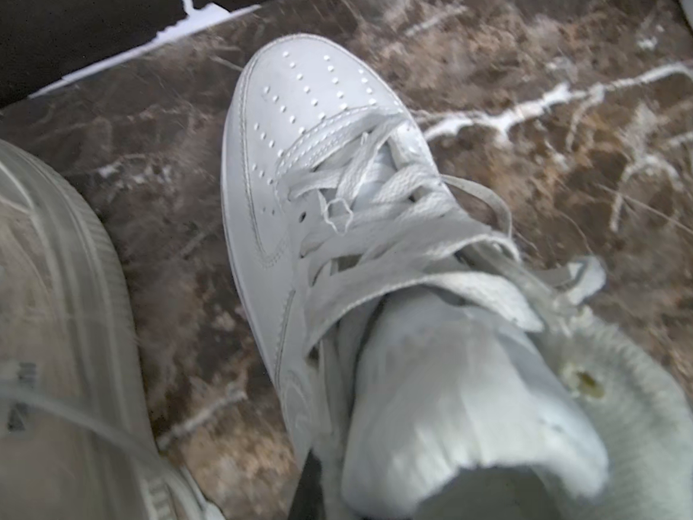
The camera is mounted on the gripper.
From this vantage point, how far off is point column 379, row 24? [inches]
10.0 inches

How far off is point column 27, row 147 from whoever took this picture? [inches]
8.7 inches

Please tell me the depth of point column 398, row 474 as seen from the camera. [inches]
2.4 inches

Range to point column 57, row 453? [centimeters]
12.8 centimeters

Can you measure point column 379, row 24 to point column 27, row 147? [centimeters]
22.3 centimeters

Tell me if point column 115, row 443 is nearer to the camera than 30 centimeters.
Yes

